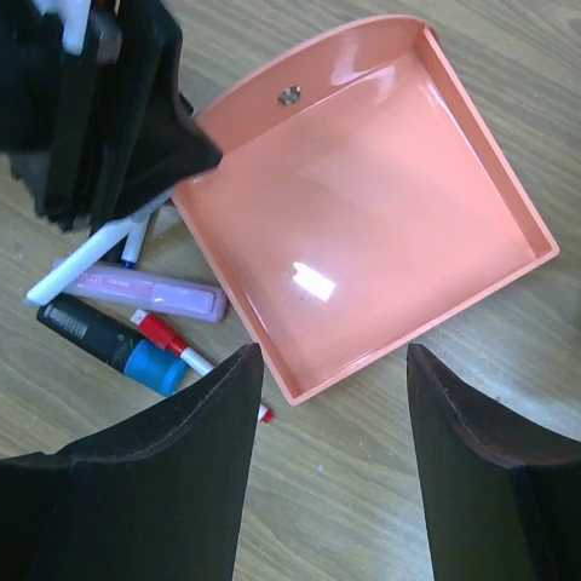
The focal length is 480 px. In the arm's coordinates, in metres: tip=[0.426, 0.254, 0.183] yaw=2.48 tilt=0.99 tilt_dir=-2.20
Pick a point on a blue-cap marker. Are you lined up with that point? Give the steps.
Blue-cap marker: at (95, 332)
Where the gripper would land, going straight down: (354, 352)
Offset right in the image ≈ -0.166 m
Offset up in the image ≈ 0.014 m
Image right, in the arm's axes = (cos(yaw), sin(yaw)) = (cos(2.48), sin(2.48)) = (-0.789, 0.614)
Image up, in the arm's axes = (-sin(yaw), cos(yaw)) = (-0.614, -0.789)
Move = offset right × image right + offset up × image up = -0.166 × (-0.789, 0.614) + 0.014 × (-0.614, -0.789) = (0.122, -0.113) m
Target = tip + move = (0.426, 0.254) + (0.122, -0.113) = (0.548, 0.141) m
Length of the move = √(0.122² + (-0.113)²) = 0.166 m
Lined up (within 0.02 m)? 0.166 ≥ 0.02, so no
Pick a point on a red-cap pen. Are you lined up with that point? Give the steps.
Red-cap pen: at (150, 326)
Where the gripper would land, going straight down: (354, 352)
Offset right in the image ≈ -0.130 m
Offset up in the image ≈ 0.018 m
Image right, in the arm's axes = (cos(yaw), sin(yaw)) = (cos(2.48), sin(2.48)) = (-0.789, 0.614)
Image up, in the arm's axes = (-sin(yaw), cos(yaw)) = (-0.614, -0.789)
Move = offset right × image right + offset up × image up = -0.130 × (-0.789, 0.614) + 0.018 × (-0.614, -0.789) = (0.092, -0.094) m
Target = tip + move = (0.426, 0.254) + (0.092, -0.094) = (0.518, 0.160) m
Length of the move = √(0.092² + (-0.094)²) = 0.132 m
Lined up (within 0.02 m)? 0.132 ≥ 0.02, so no
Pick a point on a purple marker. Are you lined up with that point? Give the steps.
Purple marker: at (139, 289)
Where the gripper would land, going straight down: (354, 352)
Offset right in the image ≈ -0.138 m
Offset up in the image ≈ 0.041 m
Image right, in the arm's axes = (cos(yaw), sin(yaw)) = (cos(2.48), sin(2.48)) = (-0.789, 0.614)
Image up, in the arm's axes = (-sin(yaw), cos(yaw)) = (-0.614, -0.789)
Move = offset right × image right + offset up × image up = -0.138 × (-0.789, 0.614) + 0.041 × (-0.614, -0.789) = (0.084, -0.117) m
Target = tip + move = (0.426, 0.254) + (0.084, -0.117) = (0.510, 0.137) m
Length of the move = √(0.084² + (-0.117)²) = 0.144 m
Lined up (within 0.02 m)? 0.144 ≥ 0.02, so no
